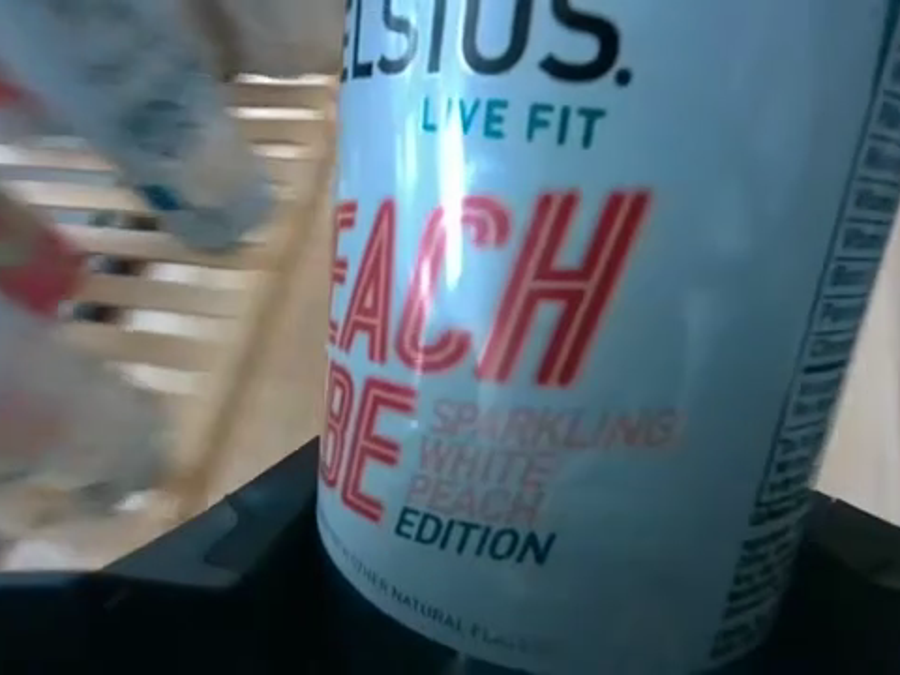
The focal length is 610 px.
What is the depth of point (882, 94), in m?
0.05
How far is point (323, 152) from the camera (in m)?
0.32
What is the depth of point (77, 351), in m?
0.21
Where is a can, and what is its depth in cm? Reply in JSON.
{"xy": [625, 160], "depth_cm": 5.0}
